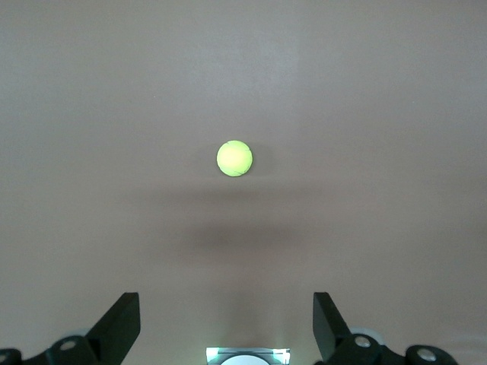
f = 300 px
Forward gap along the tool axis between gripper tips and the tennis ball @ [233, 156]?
About 37.3 cm
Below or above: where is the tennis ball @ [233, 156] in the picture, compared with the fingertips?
Above
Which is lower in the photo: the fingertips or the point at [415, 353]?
The point at [415, 353]
